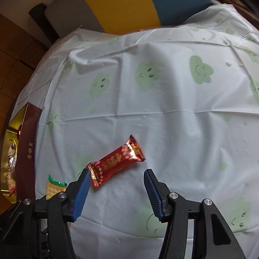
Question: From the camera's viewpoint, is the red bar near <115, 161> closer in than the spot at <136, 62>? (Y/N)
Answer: Y

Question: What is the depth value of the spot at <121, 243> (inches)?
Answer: 4.4 in

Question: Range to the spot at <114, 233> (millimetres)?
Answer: 122 mm

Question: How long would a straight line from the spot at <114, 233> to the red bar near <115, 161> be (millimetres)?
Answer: 106 mm

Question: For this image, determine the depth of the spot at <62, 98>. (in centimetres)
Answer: 25.0 cm

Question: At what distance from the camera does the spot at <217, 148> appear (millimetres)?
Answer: 122 mm

